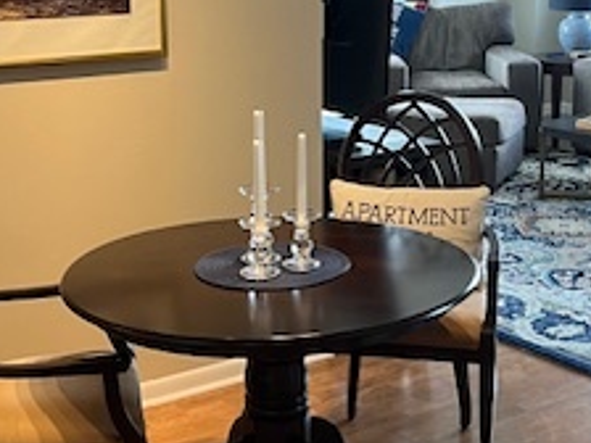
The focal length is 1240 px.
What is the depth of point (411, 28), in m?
7.795
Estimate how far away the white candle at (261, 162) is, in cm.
294.6
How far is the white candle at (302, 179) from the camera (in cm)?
303.3
